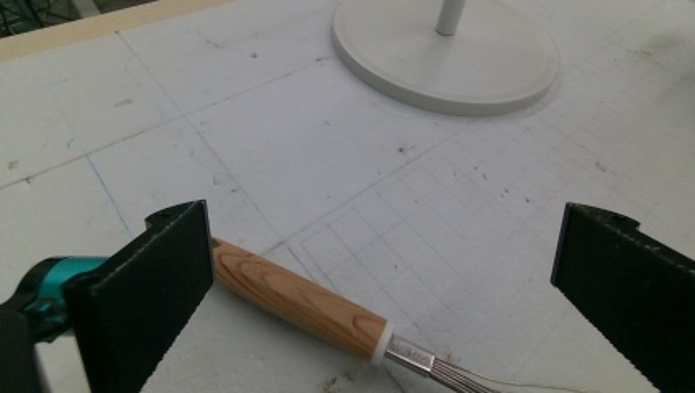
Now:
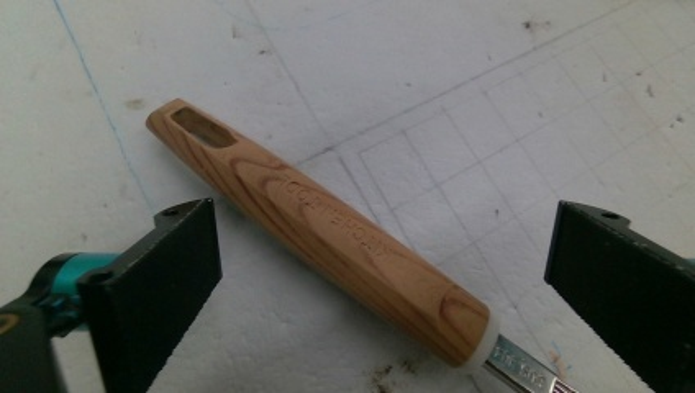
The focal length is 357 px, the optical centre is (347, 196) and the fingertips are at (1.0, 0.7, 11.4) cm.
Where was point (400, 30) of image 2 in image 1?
[320, 165]
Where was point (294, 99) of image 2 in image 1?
[255, 216]
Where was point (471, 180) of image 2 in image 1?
[375, 249]
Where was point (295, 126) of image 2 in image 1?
[258, 232]
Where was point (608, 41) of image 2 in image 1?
[453, 152]
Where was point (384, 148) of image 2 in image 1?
[317, 237]
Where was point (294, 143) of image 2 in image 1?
[258, 243]
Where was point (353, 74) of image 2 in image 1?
[292, 196]
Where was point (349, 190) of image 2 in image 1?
[297, 267]
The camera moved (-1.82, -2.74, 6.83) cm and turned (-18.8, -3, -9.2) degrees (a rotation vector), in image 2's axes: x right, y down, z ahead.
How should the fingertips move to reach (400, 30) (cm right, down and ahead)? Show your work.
Match in image 1: (320, 165)
Lens distortion: small
With the camera's turn undone = (320, 165) rotated by (18.8, 3, 9.2) degrees = (353, 37)
Disparity in x = 353 - 400 = -47 px
Pixels from centre = 353 - 347 = 6 px
Depth = (focal length * move right - pixels from centre * move ahead) / disparity = (357 * (-1.82) - 6 * 6.83) / (-47) = (-649.74 - 40.98) / (-47) = -690.72 / (-47) = 14.7 cm
Right of the camera = (x - centre x) * depth / focal length = (400 - 347) * 14.7 / 357 = 2.2 cm
Down from the camera = (y - centre y) * depth / focal length = (30 - 196) * 14.7 / 357 = -6.8 cm
From the fingertips = (right, down, depth) - fingertips = (2.2, -6.8, 14.7) - (1.0, 0.7, 11.4) = (1.2, -7.5, 3.3) cm
Is that point where the fingertips would close? no
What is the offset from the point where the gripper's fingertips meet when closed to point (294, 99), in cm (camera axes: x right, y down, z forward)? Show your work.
Match in image 1: (255, 216)
Lens distortion: small
With the camera's turn undone = (255, 216) rotated by (18.8, 3, 9.2) degrees = (279, 83)
Disparity in y = 83 - 99 = -16 px
Pixels from centre = 83 - 196 = -113 px
Depth = (focal length * move down - pixels from centre * move ahead) / disparity = (357 * (-2.74) - (-113) * 6.83) / (-16) = (-978.18 - (-771.79)) / (-16) = -206.39 / (-16) = 12.9 cm
Right of the camera = (x - centre x) * depth / focal length = (294 - 347) * 12.9 / 357 = -1.9 cm
Down from the camera = (y - centre y) * depth / focal length = (99 - 196) * 12.9 / 357 = -3.5 cm
From the fingertips = (right, down, depth) - fingertips = (-1.9, -3.5, 12.9) - (1.0, 0.7, 11.4) = (-2.9, -4.2, 1.5) cm
Is that point where the fingertips would close? no
